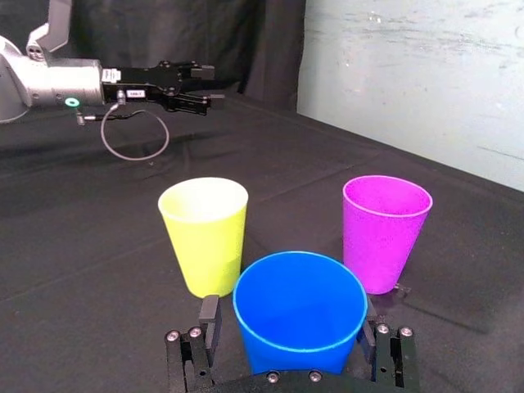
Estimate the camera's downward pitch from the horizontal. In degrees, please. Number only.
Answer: 30
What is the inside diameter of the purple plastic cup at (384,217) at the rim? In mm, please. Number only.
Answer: 63
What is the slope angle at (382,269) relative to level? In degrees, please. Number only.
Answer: 83
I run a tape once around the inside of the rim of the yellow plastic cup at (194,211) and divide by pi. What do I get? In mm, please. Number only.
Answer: 60
